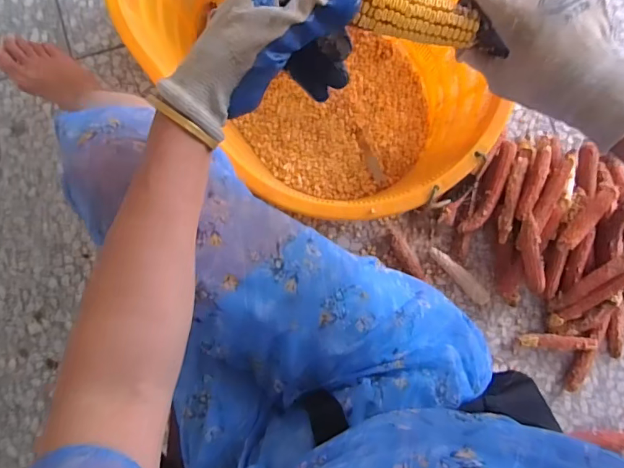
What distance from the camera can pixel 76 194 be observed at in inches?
14.35

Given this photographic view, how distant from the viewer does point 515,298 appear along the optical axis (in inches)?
35.32

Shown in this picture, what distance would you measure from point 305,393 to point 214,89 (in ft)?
0.98

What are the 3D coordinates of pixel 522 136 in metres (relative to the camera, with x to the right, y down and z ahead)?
(0.436, -0.202, 0.924)

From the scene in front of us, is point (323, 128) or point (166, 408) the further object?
point (323, 128)

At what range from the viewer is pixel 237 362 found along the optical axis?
435mm

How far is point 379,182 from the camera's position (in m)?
0.80

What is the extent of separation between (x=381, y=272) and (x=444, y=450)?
22.8 cm

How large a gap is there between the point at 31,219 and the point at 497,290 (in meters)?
0.98

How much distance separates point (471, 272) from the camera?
36.47 inches

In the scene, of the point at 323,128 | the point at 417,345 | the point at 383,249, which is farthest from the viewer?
the point at 383,249

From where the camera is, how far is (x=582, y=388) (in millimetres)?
911

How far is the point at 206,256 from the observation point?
14.91 inches

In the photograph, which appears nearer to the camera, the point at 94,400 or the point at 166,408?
the point at 94,400

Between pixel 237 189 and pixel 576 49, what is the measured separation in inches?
11.21

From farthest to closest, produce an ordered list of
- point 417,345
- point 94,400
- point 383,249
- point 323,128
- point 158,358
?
1. point 383,249
2. point 323,128
3. point 417,345
4. point 158,358
5. point 94,400

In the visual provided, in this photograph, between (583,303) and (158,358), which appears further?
(583,303)

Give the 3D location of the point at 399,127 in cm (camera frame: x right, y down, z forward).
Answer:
(16.8, -20.6, 85.6)

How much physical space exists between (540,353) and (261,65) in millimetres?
878

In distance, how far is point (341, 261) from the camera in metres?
0.43

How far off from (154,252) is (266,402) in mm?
240

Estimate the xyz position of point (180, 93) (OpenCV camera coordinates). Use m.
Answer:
(-0.085, -0.091, 0.287)

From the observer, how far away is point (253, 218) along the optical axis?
0.40 metres
